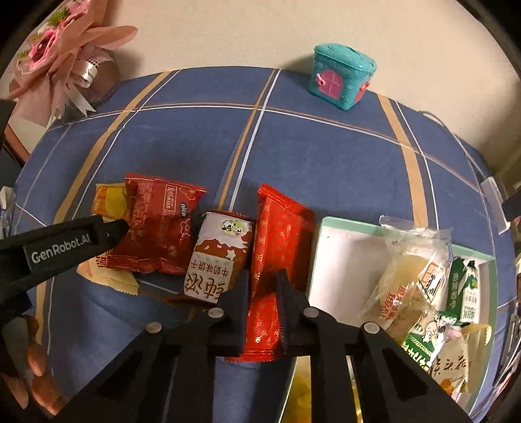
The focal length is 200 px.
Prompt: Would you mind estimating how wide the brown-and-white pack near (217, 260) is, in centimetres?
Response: 3.8

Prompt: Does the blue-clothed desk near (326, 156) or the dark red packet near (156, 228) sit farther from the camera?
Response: blue-clothed desk

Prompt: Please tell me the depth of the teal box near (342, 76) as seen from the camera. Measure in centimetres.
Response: 19.2

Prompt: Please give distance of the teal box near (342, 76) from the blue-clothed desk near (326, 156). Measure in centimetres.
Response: 12.7

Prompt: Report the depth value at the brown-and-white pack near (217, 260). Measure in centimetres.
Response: 13.0

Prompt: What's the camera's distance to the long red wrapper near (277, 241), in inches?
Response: 5.3

